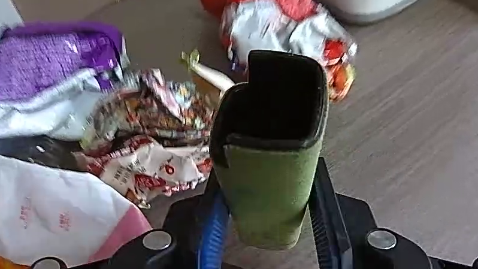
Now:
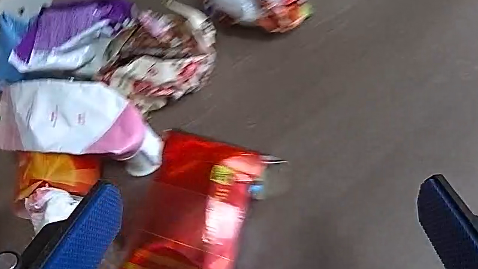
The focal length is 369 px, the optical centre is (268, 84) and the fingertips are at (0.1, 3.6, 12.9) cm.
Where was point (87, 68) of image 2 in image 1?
[63, 131]
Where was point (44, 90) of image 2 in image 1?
[8, 173]
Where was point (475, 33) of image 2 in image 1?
out of view
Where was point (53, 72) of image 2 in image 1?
[19, 142]
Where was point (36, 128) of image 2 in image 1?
[1, 226]
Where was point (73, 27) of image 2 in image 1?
[44, 68]
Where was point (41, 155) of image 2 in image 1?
[11, 265]
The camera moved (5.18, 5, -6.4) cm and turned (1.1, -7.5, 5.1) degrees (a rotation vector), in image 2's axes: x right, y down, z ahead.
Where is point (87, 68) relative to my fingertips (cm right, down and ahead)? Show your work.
Same point in image 1: (63, 131)
Lens distortion: too large to triangulate
Depth ≈ 25.3 cm
Right of the camera ≈ -13.7 cm
Down from the camera ≈ -1.2 cm
Offset = (right, down, depth) − fingertips = (-13.7, -1.2, 25.3) − (0.1, 3.6, 12.9) = (-13.8, -4.8, 12.4) cm
If I closed now, would that point be between the fingertips? no
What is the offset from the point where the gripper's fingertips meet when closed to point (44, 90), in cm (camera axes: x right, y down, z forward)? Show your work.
Same point in image 1: (8, 173)
Lens distortion: too large to triangulate
Depth ≈ 21.4 cm
Right of the camera ≈ -15.1 cm
Down from the camera ≈ 0.4 cm
Offset = (right, down, depth) − fingertips = (-15.1, 0.4, 21.4) − (0.1, 3.6, 12.9) = (-15.2, -3.2, 8.5) cm
If I closed now, would that point be between the fingertips? no
